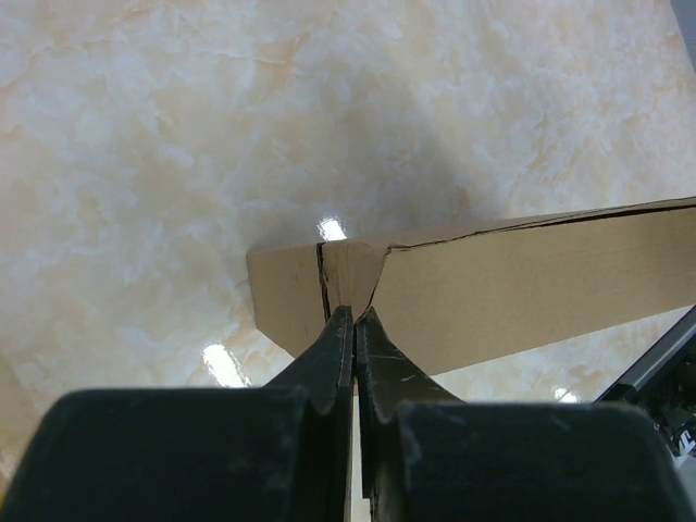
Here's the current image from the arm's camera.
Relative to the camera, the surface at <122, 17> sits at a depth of 31 centimetres.
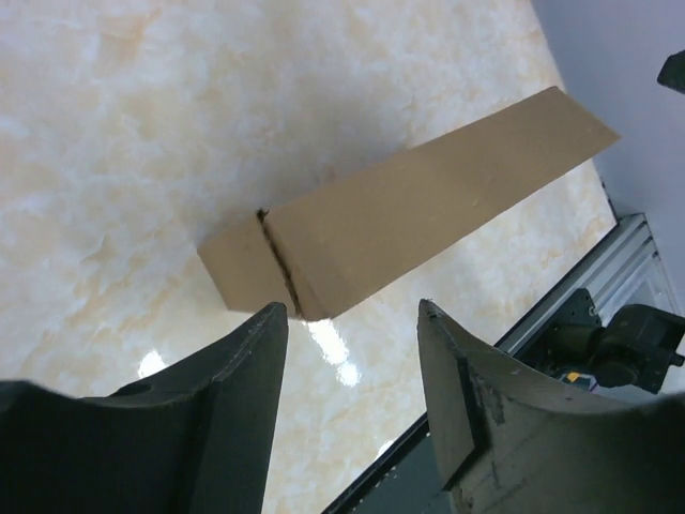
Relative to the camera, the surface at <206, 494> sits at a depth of 7 centimetres.
